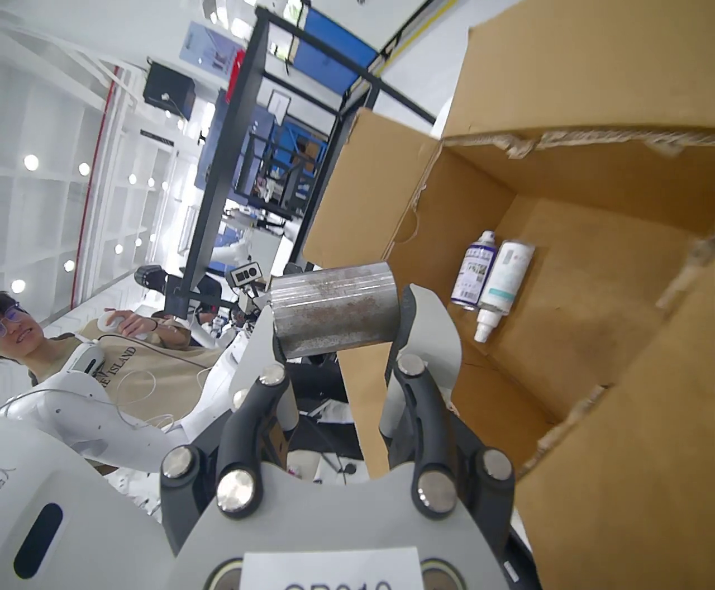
At what distance from the camera does the open cardboard box at (586, 240) appear?
A) 50.8 centimeters
B) 29.1 centimeters
Answer: B
If I'm looking through this camera, how far away is the surface at (535, 99)?
A) 21.4 centimeters
B) 13.8 centimeters
C) 50.9 centimeters
D) 33.0 centimeters
Answer: A
Which is at less depth: the surface at (268, 467) or the rusty metal cylinder at (329, 305)?
A) the rusty metal cylinder at (329, 305)
B) the surface at (268, 467)
Answer: B
In this photo, does the purple-labelled bottle at (473, 270) lie less than 20 centimeters from the point the shot was taken from?
A) No
B) Yes
Answer: A
What distance separates the surface at (139, 32) from the camera?
A) 127.5 centimeters
B) 261.4 centimeters
C) 536.2 centimeters
Answer: B
How big is the depth gap between the surface at (453, 235) and the surface at (414, 131)?
A) 9.7 centimeters
B) 5.5 centimeters
Answer: B
Am I right that the white bottle at (506, 275) is closer to the camera than the surface at (330, 346), or not?
A) No
B) Yes
Answer: A
